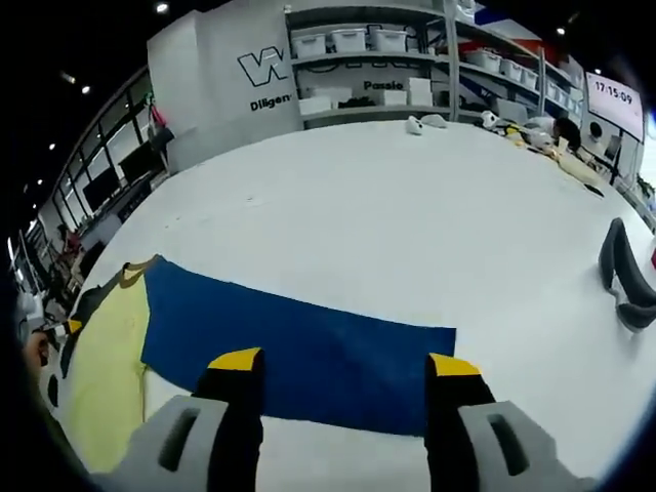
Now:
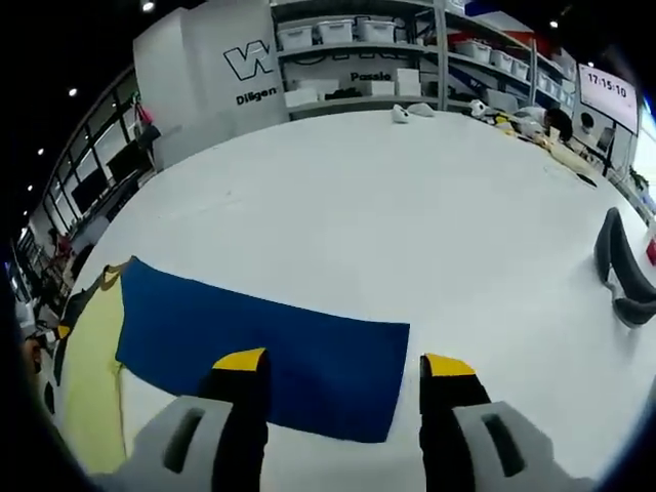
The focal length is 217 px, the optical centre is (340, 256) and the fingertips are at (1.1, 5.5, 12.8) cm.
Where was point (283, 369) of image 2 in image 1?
[302, 366]
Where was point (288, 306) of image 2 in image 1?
[317, 306]
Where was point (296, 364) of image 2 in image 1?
[324, 360]
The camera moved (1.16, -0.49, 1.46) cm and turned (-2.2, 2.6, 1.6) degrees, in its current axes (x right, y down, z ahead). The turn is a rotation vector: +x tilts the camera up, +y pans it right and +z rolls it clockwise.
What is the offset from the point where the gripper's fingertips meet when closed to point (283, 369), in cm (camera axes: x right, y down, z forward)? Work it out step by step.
Same point in image 1: (302, 366)
Lens distortion: too large to triangulate
Estimated depth ≈ 13.7 cm
Right of the camera ≈ -4.1 cm
Down from the camera ≈ 8.1 cm
From the fingertips = (right, down, depth) - fingertips = (-4.1, 8.1, 13.7) - (1.1, 5.5, 12.8) = (-5.2, 2.6, 0.9) cm
Is that point where the fingertips would close? no
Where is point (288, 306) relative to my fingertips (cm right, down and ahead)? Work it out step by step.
Same point in image 1: (317, 306)
Lens distortion: too large to triangulate
Estimated depth ≈ 17.6 cm
Right of the camera ≈ -4.4 cm
Down from the camera ≈ 4.3 cm
From the fingertips = (right, down, depth) - fingertips = (-4.4, 4.3, 17.6) - (1.1, 5.5, 12.8) = (-5.5, -1.2, 4.8) cm
Is that point where the fingertips would close? no
